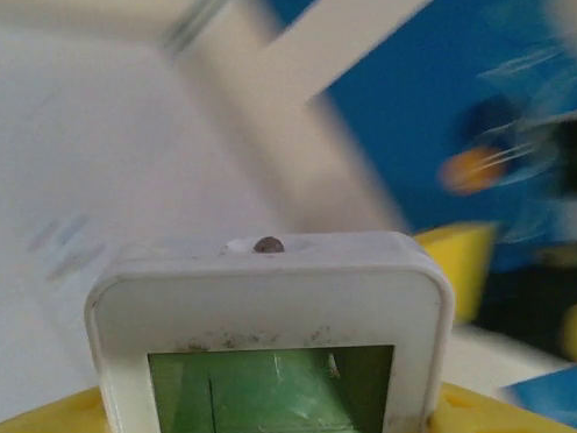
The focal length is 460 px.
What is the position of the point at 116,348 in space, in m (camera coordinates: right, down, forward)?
(-0.026, 0.020, 0.067)

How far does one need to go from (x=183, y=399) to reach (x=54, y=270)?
1.246 ft

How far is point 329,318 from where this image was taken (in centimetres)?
6.8

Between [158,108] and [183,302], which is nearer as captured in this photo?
[183,302]

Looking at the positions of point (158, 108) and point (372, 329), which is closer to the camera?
point (372, 329)

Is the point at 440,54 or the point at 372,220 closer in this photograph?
the point at 440,54

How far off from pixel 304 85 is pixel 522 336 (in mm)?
572

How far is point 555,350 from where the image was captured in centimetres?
23.1

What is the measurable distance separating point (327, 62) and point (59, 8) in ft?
1.243

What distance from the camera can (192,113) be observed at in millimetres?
687

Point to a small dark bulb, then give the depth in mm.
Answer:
(269,245), 73 mm

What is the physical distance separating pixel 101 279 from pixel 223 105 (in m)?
0.740

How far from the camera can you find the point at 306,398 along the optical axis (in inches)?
2.87

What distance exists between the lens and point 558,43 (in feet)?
1.909

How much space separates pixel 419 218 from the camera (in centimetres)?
70.6

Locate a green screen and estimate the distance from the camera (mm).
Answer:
(272,406), 73 mm

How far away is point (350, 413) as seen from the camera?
7.3 centimetres

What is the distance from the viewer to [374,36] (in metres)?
0.676

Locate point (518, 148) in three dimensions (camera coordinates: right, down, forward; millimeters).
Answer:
(307, -91, 627)
